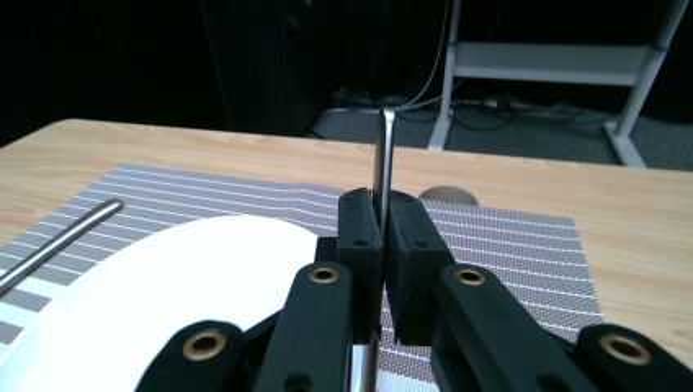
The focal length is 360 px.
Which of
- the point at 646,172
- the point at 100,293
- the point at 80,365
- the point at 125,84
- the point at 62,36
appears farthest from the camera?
the point at 125,84

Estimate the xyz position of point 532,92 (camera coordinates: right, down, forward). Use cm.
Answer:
(93.9, -52.3, 178.2)

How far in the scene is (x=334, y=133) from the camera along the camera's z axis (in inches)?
68.53

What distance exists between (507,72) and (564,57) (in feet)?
0.69

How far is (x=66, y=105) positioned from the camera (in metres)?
1.15

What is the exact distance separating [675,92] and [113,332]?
2107mm

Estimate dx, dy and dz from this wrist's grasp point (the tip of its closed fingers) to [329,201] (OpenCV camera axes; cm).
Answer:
(-2.3, -0.1, 19.9)

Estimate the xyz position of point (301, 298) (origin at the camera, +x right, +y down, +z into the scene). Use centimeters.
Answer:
(-0.8, 1.8, 6.3)

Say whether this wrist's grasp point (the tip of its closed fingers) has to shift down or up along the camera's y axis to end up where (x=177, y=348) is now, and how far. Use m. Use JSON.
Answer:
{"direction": "down", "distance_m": 0.017}

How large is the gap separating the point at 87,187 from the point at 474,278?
41.3 cm

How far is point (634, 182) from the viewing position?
0.990 ft

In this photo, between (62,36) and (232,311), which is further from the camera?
(62,36)

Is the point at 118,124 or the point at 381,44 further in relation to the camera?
the point at 381,44

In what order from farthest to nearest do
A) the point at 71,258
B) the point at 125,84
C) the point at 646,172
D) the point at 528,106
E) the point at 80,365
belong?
the point at 528,106 > the point at 125,84 > the point at 646,172 > the point at 71,258 > the point at 80,365

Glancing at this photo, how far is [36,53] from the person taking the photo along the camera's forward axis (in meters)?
1.05

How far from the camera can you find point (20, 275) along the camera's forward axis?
0.27 meters

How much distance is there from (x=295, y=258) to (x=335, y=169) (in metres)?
0.13

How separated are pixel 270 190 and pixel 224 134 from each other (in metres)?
0.14

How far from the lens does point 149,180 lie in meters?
0.36

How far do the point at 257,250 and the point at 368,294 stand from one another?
194 millimetres

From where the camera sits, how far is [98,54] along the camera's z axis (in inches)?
47.19

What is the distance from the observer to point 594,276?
229 mm

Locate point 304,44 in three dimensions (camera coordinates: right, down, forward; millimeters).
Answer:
(-174, -641, 1504)

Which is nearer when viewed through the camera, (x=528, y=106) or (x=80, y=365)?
(x=80, y=365)

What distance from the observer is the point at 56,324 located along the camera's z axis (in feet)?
0.70

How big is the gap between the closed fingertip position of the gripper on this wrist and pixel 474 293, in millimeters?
51

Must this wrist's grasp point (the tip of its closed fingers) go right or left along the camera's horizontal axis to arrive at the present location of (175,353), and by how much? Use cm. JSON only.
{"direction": "left", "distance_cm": 3.4}
